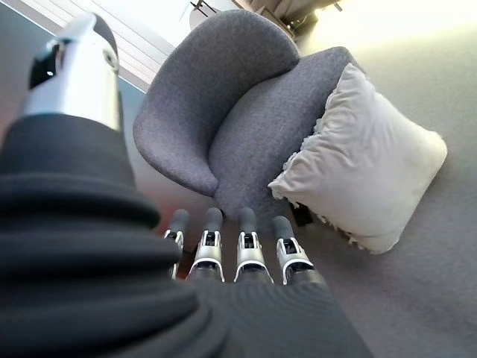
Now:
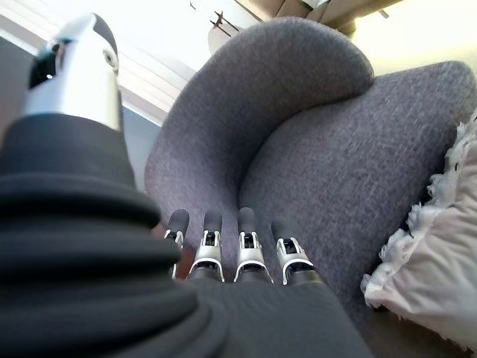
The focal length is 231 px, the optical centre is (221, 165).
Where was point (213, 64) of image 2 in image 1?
[188, 42]
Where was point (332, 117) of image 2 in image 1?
[272, 86]
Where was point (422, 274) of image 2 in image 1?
[297, 170]
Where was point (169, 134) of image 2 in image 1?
[152, 99]
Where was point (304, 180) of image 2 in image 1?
[249, 130]
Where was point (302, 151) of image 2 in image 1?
[251, 112]
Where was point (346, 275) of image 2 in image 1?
[262, 178]
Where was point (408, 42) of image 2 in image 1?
[351, 32]
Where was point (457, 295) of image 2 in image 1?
[311, 177]
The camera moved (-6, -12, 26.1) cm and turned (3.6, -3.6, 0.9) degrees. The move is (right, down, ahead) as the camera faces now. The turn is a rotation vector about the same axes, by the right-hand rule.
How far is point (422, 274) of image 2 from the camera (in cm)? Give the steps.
Match in image 1: (297, 170)
Lens distortion: too large to triangulate
Depth by eye ≈ 37.1 cm
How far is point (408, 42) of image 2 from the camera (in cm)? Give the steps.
Match in image 1: (351, 32)
Lens distortion: too large to triangulate
Depth by eye ≈ 118.7 cm
